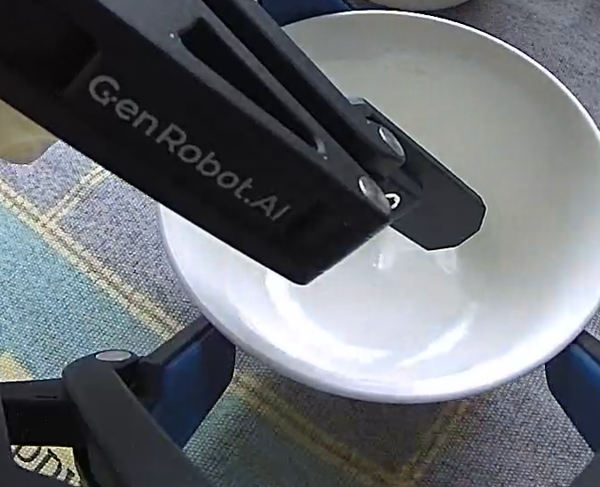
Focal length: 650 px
Input: Which object, the surface at (414, 68) or the surface at (255, 43), has more distance to the camera?
Output: The surface at (414, 68).
Input: Can you see whether the surface at (428, 417) or the surface at (579, 67) is farther from the camera?
Output: The surface at (579, 67).
Input: Which of the surface at (581, 130) and the surface at (146, 384) is at the front, depth-wise?
Output: The surface at (146, 384).
Input: what is distance between the surface at (579, 67) and the surface at (381, 281)
Output: About 17.7 cm.
Input: Please tell me the depth of the surface at (381, 281) as seen from the camera.
Output: About 16.5 cm.
